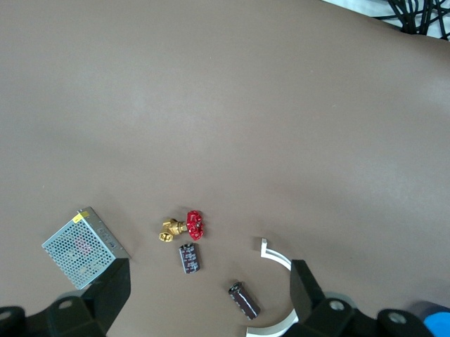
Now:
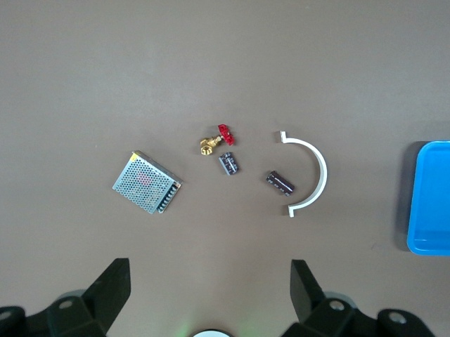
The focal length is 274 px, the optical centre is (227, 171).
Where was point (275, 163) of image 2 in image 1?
[246, 273]
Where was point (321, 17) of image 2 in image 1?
[347, 122]
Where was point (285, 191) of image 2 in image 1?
[246, 314]
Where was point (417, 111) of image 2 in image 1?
[434, 265]
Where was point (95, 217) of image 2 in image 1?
[16, 267]
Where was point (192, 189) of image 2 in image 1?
[138, 272]
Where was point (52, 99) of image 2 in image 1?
[10, 118]
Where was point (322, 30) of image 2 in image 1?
[344, 137]
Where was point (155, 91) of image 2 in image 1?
[130, 146]
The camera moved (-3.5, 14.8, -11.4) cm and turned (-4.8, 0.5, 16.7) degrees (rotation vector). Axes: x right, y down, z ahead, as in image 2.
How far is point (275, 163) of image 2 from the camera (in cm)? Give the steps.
Same point in image 1: (246, 273)
Lens distortion: small
Corrected for the turn = (246, 273) rotated by (4.8, -0.5, -16.7) degrees = (268, 239)
Parallax in y = 239 - 163 = 76 px
Pixels from centre = 239 - 171 = 68 px
Depth = (focal length · move down - pixels from centre · move ahead) / parallax = (274 · 14.8 - 68 · (-11.4)) / 76 = (4055.2 - (-775.2)) / 76 = 4830.4 / 76 = 63.6 cm
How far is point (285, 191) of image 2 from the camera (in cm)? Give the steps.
Same point in image 1: (246, 314)
Lens distortion: small
Corrected for the turn = (246, 314) rotated by (4.8, -0.5, -16.7) degrees = (278, 276)
Parallax in y = 276 - 191 = 85 px
Pixels from centre = 276 - 171 = 105 px
Depth = (focal length · move down - pixels from centre · move ahead) / parallax = (274 · 14.8 - 105 · (-11.4)) / 85 = (4055.2 - (-1197)) / 85 = 5252.2 / 85 = 61.8 cm
